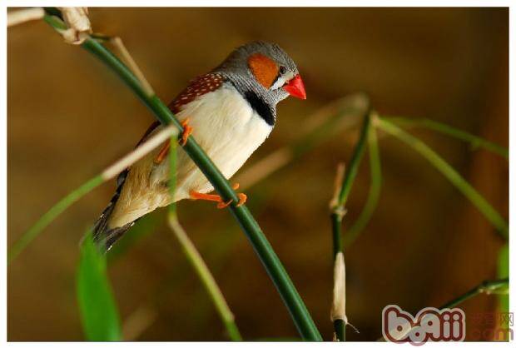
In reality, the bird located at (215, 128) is 47 mm wide.
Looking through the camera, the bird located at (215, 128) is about 335 mm away.
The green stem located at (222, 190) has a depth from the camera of 293 mm.
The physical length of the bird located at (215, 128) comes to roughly 101 mm.
